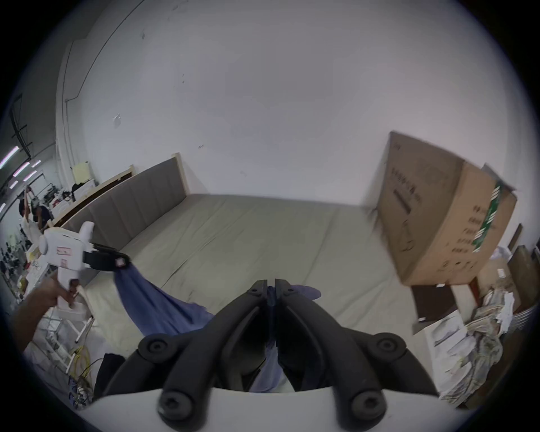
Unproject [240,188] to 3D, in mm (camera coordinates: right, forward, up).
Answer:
(-214, 1159, 207)

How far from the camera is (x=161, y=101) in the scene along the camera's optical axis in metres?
0.90

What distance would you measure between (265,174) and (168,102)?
1.02 meters

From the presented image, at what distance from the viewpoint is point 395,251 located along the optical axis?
1.879ft

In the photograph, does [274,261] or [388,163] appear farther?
[388,163]

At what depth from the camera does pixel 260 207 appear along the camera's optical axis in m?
1.00

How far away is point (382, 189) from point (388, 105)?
1.703 ft

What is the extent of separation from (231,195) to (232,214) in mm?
280

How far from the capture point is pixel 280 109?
0.79 m

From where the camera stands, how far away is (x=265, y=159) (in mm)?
988

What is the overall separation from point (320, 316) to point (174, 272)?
710 mm

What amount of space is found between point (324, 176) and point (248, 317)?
38.57 inches

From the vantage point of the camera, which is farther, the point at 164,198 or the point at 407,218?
the point at 164,198

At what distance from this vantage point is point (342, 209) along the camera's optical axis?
0.92 m

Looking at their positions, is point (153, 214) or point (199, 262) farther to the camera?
point (153, 214)

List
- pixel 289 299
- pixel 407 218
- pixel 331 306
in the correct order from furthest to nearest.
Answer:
pixel 407 218
pixel 331 306
pixel 289 299

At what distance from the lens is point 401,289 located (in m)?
0.43

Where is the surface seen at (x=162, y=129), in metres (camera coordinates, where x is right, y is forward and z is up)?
(-0.925, 1.049, 0.748)

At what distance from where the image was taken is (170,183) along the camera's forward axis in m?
1.09

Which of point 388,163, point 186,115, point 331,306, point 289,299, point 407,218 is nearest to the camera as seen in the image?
point 289,299

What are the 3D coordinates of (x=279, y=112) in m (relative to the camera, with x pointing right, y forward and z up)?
(0.056, 0.801, 0.600)

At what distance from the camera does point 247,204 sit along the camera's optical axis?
1.05 m

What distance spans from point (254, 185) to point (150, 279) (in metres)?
0.86
